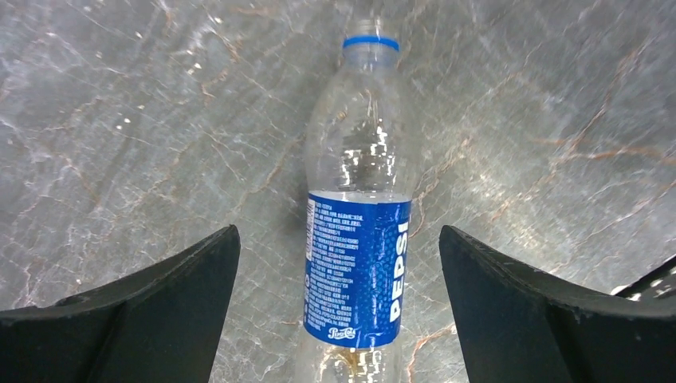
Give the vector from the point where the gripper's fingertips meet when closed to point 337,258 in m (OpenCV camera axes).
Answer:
(-0.001, 0.013, 0.017)

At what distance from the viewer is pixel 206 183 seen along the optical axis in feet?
0.754

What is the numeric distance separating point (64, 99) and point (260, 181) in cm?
14.2

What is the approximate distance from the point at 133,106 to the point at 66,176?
7.0cm

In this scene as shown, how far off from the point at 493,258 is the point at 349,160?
0.088 m

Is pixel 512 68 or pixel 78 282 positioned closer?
pixel 512 68

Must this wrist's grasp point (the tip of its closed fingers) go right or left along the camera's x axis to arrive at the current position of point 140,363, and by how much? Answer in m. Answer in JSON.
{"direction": "left", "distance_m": 0.044}

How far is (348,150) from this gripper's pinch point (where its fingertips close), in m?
0.048

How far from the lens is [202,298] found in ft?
0.363

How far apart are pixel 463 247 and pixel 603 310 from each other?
58mm

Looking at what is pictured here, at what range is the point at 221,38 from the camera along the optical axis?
217 mm

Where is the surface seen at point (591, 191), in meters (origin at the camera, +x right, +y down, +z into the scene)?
(0.158, -0.001, 0.217)

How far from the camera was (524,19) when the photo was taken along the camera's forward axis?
8.11 inches

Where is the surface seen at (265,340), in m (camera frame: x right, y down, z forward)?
(-0.055, 0.104, 0.242)

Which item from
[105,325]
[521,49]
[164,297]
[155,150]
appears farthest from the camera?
[155,150]

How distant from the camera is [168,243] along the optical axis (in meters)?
0.237

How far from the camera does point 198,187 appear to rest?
230mm

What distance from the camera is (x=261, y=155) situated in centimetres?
22.5

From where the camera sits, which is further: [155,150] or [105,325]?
[155,150]

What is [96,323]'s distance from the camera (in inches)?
2.48

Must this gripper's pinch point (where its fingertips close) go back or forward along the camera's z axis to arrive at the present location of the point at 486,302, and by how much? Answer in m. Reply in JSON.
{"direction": "back", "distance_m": 0.047}

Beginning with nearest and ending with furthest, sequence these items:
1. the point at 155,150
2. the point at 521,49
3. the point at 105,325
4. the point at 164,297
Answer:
the point at 105,325 → the point at 164,297 → the point at 521,49 → the point at 155,150

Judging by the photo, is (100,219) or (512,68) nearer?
(512,68)

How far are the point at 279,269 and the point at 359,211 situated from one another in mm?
96

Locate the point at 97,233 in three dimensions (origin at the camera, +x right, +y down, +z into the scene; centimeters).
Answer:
(-17.2, 2.8, 23.9)

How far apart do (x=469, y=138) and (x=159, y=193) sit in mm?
207

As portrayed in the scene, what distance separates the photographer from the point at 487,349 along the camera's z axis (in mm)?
102
